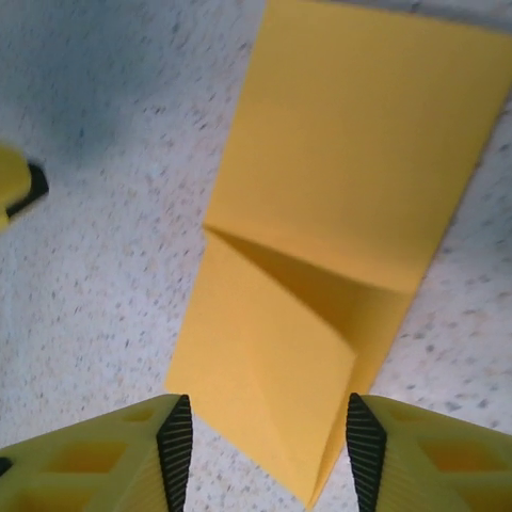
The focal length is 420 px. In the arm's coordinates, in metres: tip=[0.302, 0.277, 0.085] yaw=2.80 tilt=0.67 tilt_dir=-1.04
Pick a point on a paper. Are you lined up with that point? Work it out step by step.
Paper: at (367, 111)
Going straight down, the gripper lands at: (374, 342)
Gap right in the picture ≈ -0.002 m
Gap up in the picture ≈ 0.086 m
Picture right, in the arm's axes = (cos(yaw), sin(yaw)) = (cos(2.80), sin(2.80)) = (-0.942, 0.335)
Picture up, in the arm's axes = (-sin(yaw), cos(yaw)) = (-0.335, -0.942)
Move = gap right × picture right + gap up × picture up = -0.002 × (-0.942, 0.335) + 0.086 × (-0.335, -0.942) = (-0.027, -0.082) m
Goal = tip + move = (0.302, 0.277) + (-0.027, -0.082) = (0.275, 0.195) m
Length of the move = √((-0.027)² + (-0.082)²) = 0.086 m
Lined up (within 0.02 m)? 0.086 ≥ 0.02, so no
